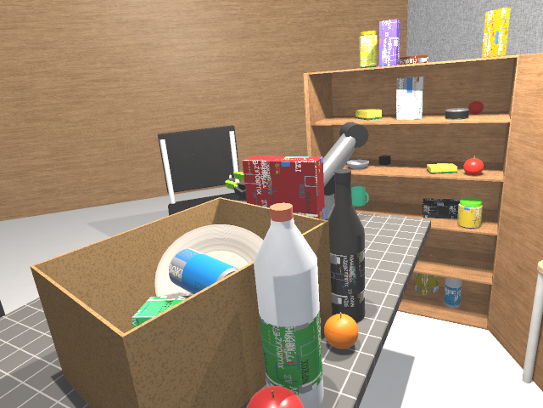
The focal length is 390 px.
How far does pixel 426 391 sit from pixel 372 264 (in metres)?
0.694

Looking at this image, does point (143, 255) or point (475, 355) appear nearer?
point (143, 255)

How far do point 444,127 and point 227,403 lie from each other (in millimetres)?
1572

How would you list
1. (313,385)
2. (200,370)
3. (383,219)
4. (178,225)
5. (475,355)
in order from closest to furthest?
(200,370)
(313,385)
(178,225)
(383,219)
(475,355)

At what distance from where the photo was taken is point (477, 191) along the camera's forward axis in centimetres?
175.0

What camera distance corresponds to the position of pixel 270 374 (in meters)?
0.563

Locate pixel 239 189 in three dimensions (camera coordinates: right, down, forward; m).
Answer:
(-0.092, -0.043, 1.113)

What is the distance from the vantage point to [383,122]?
1578 millimetres

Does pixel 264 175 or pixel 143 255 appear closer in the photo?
pixel 143 255

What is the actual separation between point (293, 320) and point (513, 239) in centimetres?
123.7

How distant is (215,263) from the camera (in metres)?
0.606

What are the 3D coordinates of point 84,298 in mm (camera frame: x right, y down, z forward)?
(-332, 168, 684)

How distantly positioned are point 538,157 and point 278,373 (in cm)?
116.4

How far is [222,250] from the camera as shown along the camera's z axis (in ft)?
2.472

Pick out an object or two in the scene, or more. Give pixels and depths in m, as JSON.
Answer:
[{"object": "bottle", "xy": [346, 252], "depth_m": 0.711}]

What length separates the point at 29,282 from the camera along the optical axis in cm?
240.6

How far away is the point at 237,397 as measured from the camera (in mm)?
580

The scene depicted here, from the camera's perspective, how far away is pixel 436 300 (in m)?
1.862
